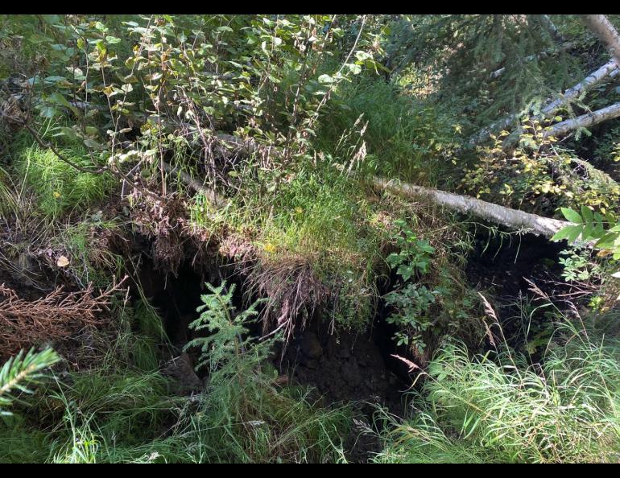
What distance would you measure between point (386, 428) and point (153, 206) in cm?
211

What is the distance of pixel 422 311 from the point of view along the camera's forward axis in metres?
3.21

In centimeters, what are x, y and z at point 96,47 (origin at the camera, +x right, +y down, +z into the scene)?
(-117, -105, 244)

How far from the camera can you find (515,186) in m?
3.49

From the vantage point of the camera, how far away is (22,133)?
10.5 feet

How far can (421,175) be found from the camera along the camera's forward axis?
136 inches

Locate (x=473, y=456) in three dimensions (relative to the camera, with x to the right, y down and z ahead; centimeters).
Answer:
(80, 107, 219)

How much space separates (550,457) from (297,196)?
6.87ft

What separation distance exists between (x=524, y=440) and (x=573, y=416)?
0.89 feet

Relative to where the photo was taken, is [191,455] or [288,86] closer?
[191,455]

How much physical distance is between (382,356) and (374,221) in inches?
42.8

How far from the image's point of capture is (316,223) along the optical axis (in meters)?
3.07

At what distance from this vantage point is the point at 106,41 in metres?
2.55

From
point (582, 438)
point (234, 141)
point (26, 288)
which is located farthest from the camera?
point (234, 141)

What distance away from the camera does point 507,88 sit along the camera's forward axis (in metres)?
3.43

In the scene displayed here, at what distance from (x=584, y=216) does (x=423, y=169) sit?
1.58 meters

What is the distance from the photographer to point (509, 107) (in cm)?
344

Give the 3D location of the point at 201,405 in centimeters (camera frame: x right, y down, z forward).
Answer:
(-62, 96, 256)

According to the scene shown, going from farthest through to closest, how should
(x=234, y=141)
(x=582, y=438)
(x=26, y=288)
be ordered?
(x=234, y=141), (x=26, y=288), (x=582, y=438)

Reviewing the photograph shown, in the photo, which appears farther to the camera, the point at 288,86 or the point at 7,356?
the point at 288,86

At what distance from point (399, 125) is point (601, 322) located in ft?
6.87

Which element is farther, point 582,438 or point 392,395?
point 392,395

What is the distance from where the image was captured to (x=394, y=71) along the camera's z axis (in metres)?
4.03
